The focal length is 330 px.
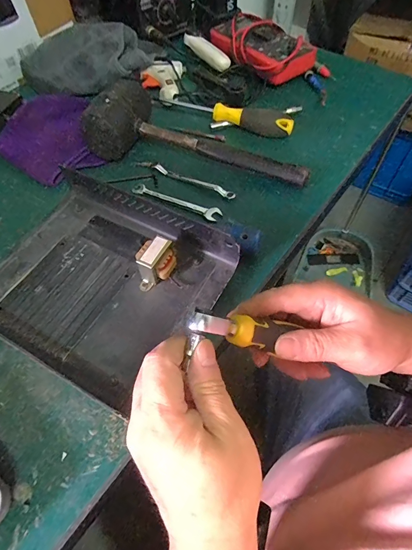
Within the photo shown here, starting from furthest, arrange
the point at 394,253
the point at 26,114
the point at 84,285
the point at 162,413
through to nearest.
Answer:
the point at 394,253 → the point at 26,114 → the point at 84,285 → the point at 162,413

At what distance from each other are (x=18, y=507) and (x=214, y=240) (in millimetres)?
273

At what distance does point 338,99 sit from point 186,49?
0.282 metres

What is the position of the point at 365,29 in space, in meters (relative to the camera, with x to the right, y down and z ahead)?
(0.531, -0.816, 1.116)

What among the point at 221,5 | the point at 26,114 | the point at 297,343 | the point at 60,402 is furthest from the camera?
the point at 221,5

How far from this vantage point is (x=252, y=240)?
1.157 ft

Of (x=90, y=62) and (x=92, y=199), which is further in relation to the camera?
(x=90, y=62)

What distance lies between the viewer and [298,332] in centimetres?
23.3

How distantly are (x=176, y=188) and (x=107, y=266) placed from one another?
144 millimetres

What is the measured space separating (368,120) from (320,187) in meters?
0.166

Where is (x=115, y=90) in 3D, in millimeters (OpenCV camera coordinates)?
(-116, -235, 429)

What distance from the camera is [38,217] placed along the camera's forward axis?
41.6 cm

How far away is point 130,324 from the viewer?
0.313m

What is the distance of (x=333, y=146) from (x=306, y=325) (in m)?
0.316

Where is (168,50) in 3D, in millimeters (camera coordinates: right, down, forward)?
(-65, -391, 585)

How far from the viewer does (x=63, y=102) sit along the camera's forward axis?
0.480 metres

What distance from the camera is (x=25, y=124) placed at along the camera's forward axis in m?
0.469

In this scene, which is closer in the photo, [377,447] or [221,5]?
[377,447]

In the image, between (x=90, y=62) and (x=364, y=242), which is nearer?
(x=90, y=62)

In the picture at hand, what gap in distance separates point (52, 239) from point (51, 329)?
0.360ft

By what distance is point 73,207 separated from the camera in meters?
0.394

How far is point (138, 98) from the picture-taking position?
0.447 metres

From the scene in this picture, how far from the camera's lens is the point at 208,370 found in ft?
0.652
